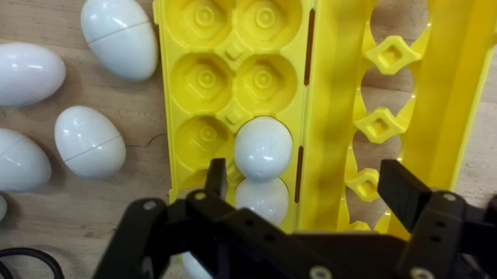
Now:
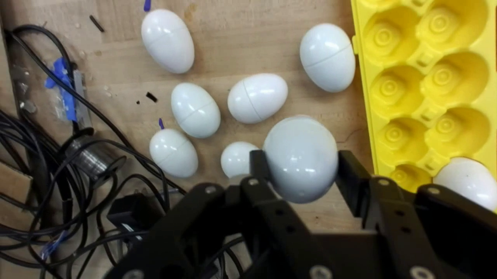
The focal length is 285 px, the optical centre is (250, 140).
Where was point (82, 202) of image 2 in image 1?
out of view
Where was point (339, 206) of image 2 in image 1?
hidden
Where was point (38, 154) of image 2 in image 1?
out of view
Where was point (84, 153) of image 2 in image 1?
out of view
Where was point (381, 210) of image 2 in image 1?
on the gripper
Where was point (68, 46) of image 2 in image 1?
out of view
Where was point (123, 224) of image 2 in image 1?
out of view
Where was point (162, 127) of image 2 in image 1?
out of view
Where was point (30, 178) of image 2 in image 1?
out of view
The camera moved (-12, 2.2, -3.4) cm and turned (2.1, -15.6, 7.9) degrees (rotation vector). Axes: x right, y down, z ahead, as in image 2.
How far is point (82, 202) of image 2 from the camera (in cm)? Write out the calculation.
In image 1: out of view, so can't triangulate
Estimated depth ≈ 38.6 cm
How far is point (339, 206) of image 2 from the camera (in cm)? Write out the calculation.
In image 1: hidden, so can't triangulate
Estimated depth ≈ 33.0 cm
